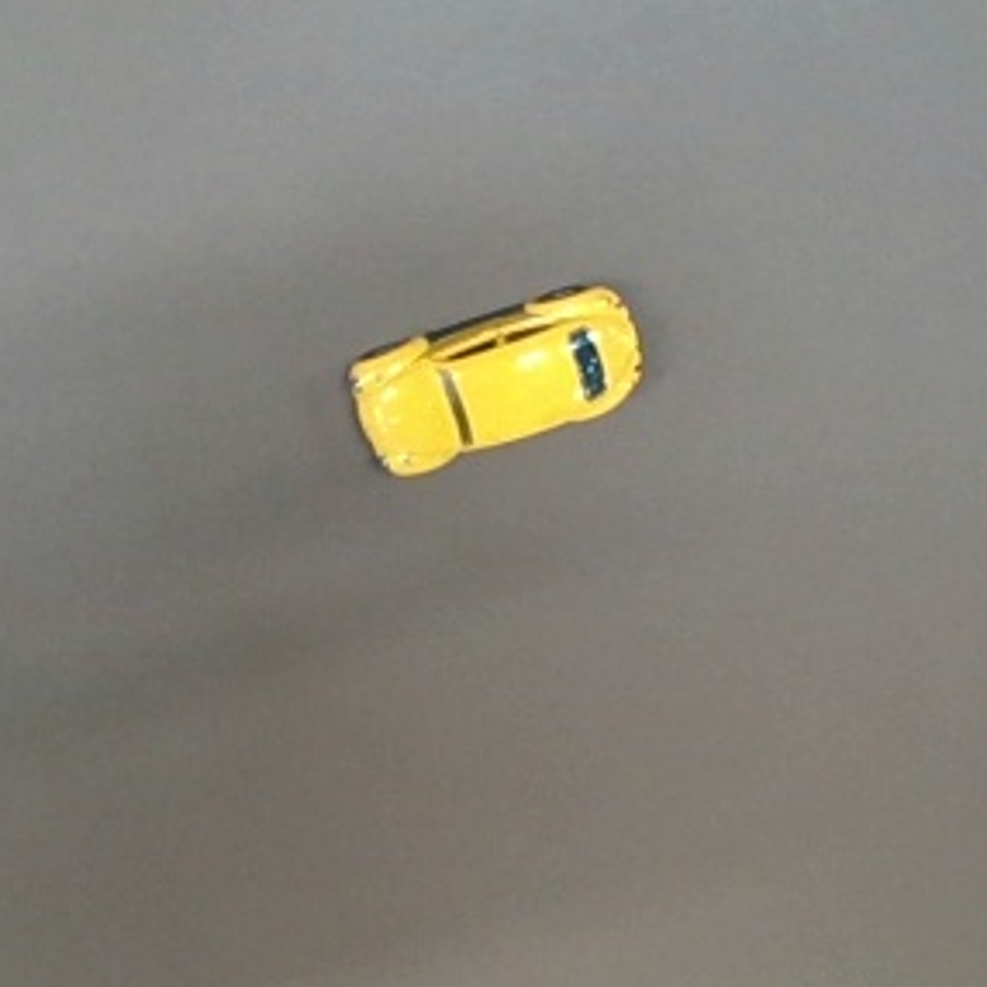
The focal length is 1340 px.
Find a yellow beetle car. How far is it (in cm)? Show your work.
Pixel: (557, 360)
Edge pixels: (360, 425), (635, 334)
Apparent size = sqrt((635 - 360)**2 + (425 - 334)**2) = 290 px
Physical size ~ 10.6 cm
Distance from the camera = focal length * physical size / apparent size = 1340 * 10.6 / 290 = 49.0 cm
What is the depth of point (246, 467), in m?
0.519
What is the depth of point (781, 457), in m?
0.521
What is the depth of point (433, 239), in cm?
49.0
